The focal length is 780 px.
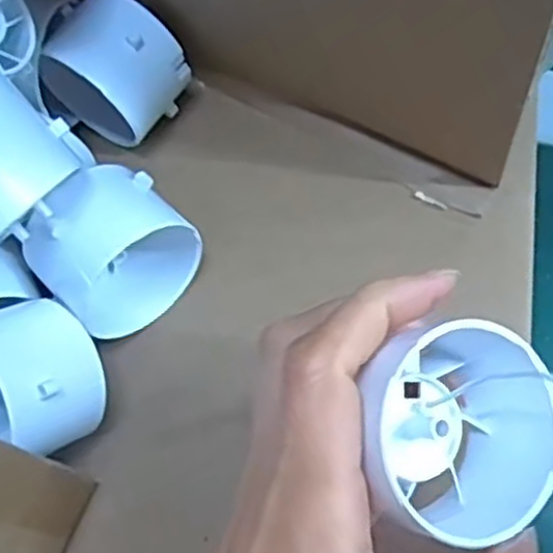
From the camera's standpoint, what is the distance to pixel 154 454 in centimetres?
26.8

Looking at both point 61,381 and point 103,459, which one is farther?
point 103,459

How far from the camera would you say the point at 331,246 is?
28.9cm

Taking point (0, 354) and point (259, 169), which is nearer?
point (0, 354)

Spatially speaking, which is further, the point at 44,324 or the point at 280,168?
the point at 280,168

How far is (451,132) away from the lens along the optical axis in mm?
291

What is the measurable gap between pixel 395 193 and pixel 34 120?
0.129 metres

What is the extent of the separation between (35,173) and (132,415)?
0.090m

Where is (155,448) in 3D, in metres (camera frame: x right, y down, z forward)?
(-0.042, 0.059, 0.268)

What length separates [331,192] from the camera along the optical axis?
29.6 cm

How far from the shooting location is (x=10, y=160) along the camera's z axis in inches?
8.92

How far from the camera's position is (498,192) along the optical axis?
279mm

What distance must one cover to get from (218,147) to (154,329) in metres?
0.079

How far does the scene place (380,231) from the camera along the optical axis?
285 millimetres

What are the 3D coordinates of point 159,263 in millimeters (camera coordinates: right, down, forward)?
(-42, -5, 285)

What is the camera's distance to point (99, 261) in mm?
247

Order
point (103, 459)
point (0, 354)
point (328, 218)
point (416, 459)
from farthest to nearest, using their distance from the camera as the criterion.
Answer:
point (328, 218)
point (103, 459)
point (0, 354)
point (416, 459)

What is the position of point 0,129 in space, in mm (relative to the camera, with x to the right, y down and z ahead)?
(-79, -42, 226)

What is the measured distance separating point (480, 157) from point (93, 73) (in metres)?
0.142

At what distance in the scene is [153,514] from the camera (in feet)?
0.855

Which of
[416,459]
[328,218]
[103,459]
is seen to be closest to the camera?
[416,459]

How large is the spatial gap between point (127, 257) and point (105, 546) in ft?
0.321

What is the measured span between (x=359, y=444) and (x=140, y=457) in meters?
0.120
